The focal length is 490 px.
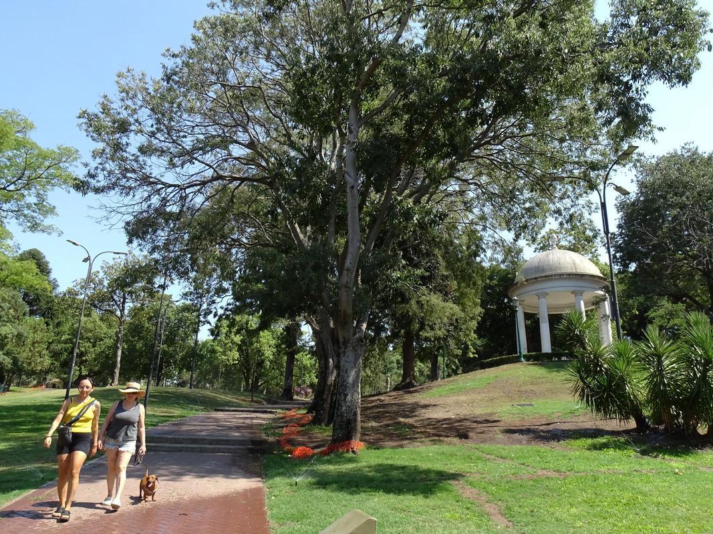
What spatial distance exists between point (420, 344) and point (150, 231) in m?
21.6

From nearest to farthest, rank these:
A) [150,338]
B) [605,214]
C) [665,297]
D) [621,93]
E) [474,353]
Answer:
[621,93] → [605,214] → [665,297] → [474,353] → [150,338]

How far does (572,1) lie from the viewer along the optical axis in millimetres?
10240

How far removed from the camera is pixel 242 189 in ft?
64.4

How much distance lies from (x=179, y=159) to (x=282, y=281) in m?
5.62

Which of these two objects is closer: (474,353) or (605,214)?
(605,214)

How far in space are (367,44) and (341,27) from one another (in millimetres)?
1010

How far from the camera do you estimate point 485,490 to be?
7867mm

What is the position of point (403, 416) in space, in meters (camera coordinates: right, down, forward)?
(1.86, 5.88, 19.11)

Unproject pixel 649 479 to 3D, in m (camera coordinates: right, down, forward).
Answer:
(4.95, 3.60, 8.15)

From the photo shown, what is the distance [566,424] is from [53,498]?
12.9 metres

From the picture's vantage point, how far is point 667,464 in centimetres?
943

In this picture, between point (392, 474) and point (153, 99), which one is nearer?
point (392, 474)

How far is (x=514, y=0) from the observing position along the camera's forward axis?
1088cm

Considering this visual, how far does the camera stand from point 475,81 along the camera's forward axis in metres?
11.1

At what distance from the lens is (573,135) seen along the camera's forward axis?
13.8 m

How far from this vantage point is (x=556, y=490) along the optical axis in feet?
25.1

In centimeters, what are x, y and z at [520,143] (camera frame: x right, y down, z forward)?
(515, -388, 1517)

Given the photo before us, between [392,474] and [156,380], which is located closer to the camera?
[392,474]

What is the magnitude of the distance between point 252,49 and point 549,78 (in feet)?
29.3

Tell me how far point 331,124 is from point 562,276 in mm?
21904

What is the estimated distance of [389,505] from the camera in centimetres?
697

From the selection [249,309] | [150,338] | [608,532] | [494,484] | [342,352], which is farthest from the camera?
[150,338]
